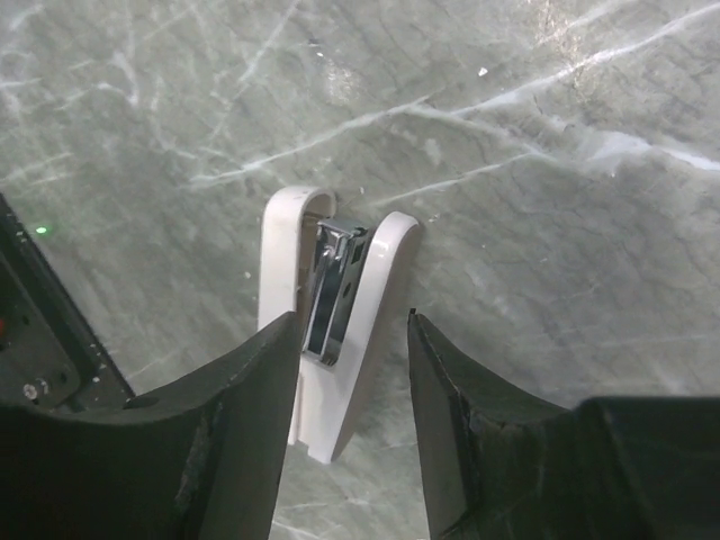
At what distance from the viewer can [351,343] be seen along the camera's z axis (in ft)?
0.502

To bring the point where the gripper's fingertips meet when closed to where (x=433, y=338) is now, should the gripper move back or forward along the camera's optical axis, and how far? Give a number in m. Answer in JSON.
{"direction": "back", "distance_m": 0.032}

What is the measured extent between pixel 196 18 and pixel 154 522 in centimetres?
18.2

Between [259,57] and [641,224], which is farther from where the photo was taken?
[259,57]

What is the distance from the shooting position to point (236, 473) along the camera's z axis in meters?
0.080

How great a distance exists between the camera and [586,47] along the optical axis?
129 millimetres

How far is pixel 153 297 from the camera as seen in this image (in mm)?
225

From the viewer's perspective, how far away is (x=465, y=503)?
0.064m

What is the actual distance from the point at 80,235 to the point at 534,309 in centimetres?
22.9

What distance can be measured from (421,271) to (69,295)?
0.211 metres

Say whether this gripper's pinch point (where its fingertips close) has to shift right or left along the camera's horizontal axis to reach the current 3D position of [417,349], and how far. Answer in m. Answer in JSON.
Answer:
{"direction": "right", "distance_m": 0.018}

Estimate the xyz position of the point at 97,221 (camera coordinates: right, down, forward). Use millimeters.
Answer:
(-140, -24, 226)

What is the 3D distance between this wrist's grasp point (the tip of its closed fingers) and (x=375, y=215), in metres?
0.043

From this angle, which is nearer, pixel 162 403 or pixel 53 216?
pixel 162 403

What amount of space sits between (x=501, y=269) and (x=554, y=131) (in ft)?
0.159

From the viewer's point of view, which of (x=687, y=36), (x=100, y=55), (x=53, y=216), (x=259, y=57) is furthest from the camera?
(x=53, y=216)

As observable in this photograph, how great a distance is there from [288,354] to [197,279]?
105mm

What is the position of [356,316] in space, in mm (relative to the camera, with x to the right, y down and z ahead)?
(-4, 16, 149)

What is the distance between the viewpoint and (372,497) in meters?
0.205

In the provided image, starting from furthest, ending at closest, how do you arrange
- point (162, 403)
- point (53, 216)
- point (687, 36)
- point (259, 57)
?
point (53, 216)
point (259, 57)
point (687, 36)
point (162, 403)

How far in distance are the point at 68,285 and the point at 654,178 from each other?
0.936 feet

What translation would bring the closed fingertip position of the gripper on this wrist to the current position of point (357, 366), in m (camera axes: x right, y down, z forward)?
(0.002, 0.016, 0.006)

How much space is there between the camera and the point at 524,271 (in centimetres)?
15.3

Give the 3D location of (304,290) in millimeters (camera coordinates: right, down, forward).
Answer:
(-23, 8, 158)

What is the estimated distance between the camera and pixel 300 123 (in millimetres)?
170

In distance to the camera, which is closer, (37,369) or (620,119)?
(620,119)

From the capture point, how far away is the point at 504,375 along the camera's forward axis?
0.542 ft
